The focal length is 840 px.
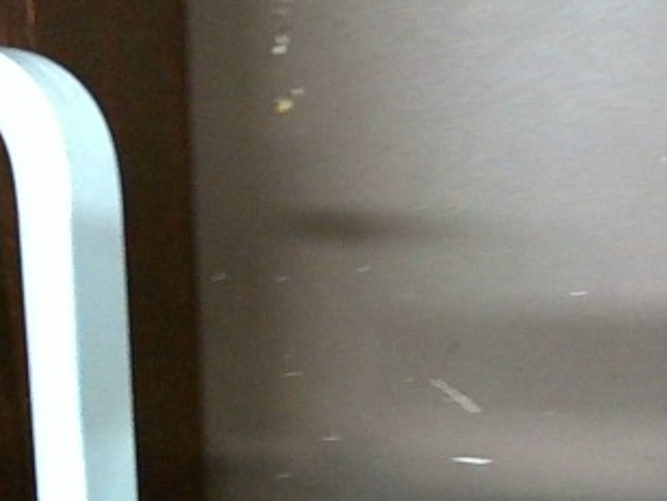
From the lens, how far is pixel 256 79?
27.3cm

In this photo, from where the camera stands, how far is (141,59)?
245 millimetres

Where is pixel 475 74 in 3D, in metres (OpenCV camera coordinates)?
(0.043, -0.053, 0.250)

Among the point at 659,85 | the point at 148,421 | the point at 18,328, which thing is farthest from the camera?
the point at 148,421

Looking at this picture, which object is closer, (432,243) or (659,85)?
(659,85)

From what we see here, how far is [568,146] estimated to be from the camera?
9.58 inches

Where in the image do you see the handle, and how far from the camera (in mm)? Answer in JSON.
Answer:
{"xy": [92, 415], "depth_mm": 131}

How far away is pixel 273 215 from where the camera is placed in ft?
0.910

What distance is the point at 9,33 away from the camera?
7.22 inches

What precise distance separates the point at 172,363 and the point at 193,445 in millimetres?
36

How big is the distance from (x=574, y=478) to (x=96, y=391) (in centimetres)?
17.3

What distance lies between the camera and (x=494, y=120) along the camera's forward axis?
250 mm

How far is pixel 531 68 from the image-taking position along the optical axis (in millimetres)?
244

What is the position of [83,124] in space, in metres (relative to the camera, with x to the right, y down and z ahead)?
(-0.037, -0.019, 0.133)

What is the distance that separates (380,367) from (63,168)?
0.162m

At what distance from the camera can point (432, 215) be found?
26.0 centimetres

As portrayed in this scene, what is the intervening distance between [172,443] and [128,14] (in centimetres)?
13.0

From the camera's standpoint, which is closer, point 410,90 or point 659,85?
point 659,85
